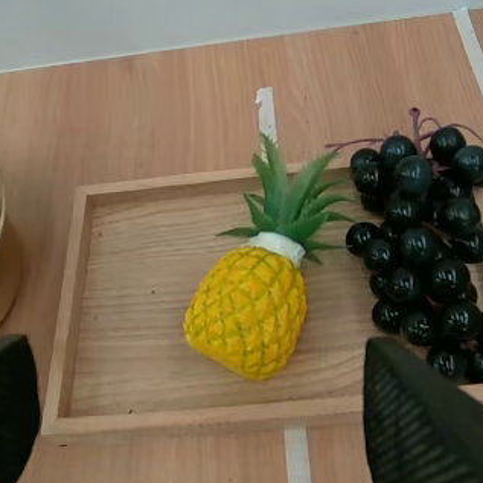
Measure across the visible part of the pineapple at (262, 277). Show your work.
True size ≈ 12.5 cm
Opposite edges: (225, 365), (314, 160)
Size in pixels = √((314 - 225)² + (365 - 160)²) = 223 px
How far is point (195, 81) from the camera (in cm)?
47.1
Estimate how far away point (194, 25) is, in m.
0.477
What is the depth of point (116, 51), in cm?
49.5
